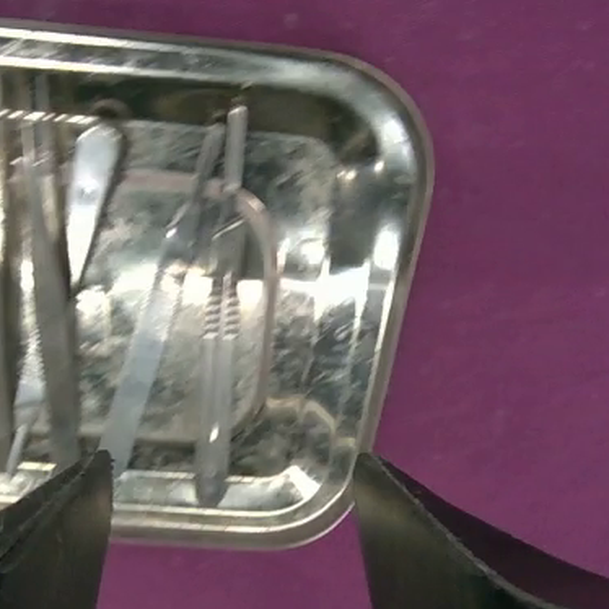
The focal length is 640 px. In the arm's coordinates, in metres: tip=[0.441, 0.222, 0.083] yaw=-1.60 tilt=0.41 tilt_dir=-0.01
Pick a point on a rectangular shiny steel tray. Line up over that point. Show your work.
Rectangular shiny steel tray: at (334, 192)
Where the gripper would land: (235, 356)
Gap right in the picture ≈ 0.028 m
Gap up in the picture ≈ 0.052 m
Picture right, in the arm's axes = (cos(yaw), sin(yaw)) = (cos(-1.60), sin(-1.60)) = (-0.029, -1.000)
Picture up, in the arm's axes = (-sin(yaw), cos(yaw)) = (1.000, -0.029)
Move = gap right × picture right + gap up × picture up = 0.028 × (-0.029, -1.000) + 0.052 × (1.000, -0.029) = (0.051, -0.030) m
New position = tip + move = (0.441, 0.222) + (0.051, -0.030) = (0.492, 0.192) m
Length of the move = √(0.051² + (-0.030)²) = 0.059 m
Lined up to begin with (within 0.02 m)? 0.059 ≥ 0.02, so no
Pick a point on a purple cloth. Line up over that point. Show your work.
Purple cloth: at (570, 380)
Where the gripper would land: (235, 356)
Gap right in the picture ≈ 0.112 m
Gap up in the picture ≈ -0.011 m
Picture right, in the arm's axes = (cos(yaw), sin(yaw)) = (cos(-1.60), sin(-1.60)) = (-0.029, -1.000)
Picture up, in the arm's axes = (-sin(yaw), cos(yaw)) = (1.000, -0.029)
Move = gap right × picture right + gap up × picture up = 0.112 × (-0.029, -1.000) + (-0.011) × (1.000, -0.029) = (-0.014, -0.112) m
New position = tip + move = (0.441, 0.222) + (-0.014, -0.112) = (0.427, 0.110) m
Length of the move = √((-0.014)² + (-0.112)²) = 0.113 m
Lined up to begin with (within 0.02 m)? 0.113 ≥ 0.02, so no
